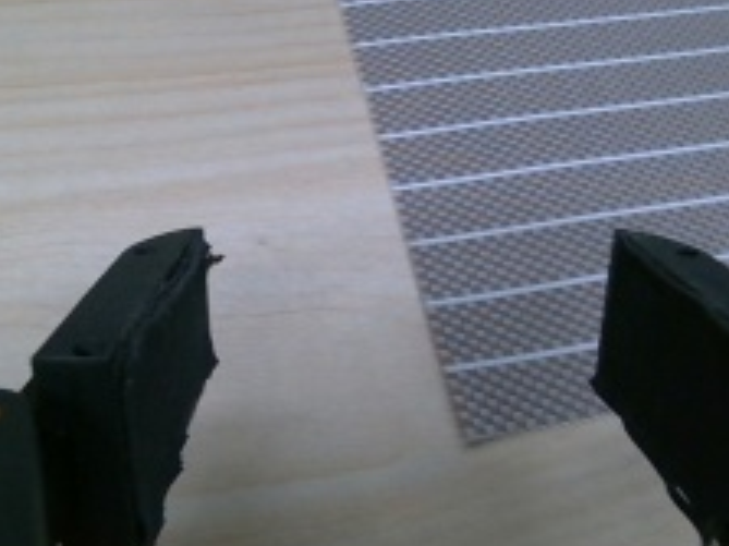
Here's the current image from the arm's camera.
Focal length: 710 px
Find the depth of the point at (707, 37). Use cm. 16.5 centimetres
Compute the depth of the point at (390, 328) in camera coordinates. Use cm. 12.9 centimetres
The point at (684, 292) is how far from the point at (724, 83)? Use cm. 10.1 centimetres
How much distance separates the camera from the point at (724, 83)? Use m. 0.159 metres
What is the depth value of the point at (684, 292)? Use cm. 8.1 centimetres
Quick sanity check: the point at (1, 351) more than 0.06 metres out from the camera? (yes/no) Yes
